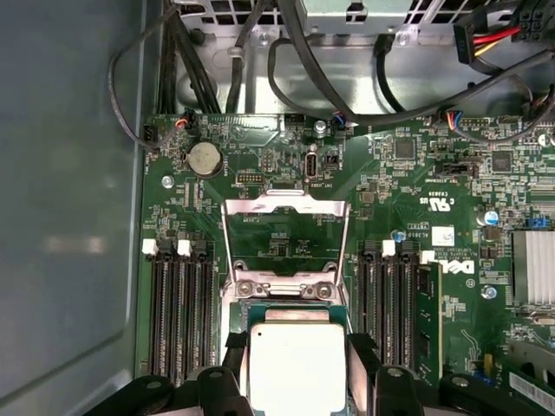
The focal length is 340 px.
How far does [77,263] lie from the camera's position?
0.156m

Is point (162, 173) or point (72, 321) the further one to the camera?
point (162, 173)

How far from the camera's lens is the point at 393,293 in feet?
0.657

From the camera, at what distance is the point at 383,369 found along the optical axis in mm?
110

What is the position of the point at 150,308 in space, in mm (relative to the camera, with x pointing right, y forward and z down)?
(-77, 206, 58)

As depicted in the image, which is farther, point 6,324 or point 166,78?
point 166,78

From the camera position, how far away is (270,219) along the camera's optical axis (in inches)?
8.28

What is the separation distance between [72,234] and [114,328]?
2.58 inches

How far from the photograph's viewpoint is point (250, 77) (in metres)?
0.233

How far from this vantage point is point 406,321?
0.200 metres

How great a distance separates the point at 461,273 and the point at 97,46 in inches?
9.20

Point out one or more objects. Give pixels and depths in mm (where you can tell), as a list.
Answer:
- cpu cover (284, 199)
- motherboard (416, 174): 208 mm

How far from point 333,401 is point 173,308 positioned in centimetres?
10.8

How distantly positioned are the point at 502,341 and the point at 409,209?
94 millimetres

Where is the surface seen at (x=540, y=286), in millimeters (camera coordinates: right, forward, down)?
(147, 189, 41)

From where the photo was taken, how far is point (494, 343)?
19.9cm

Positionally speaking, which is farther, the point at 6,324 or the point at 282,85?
the point at 282,85

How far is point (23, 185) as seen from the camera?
123mm
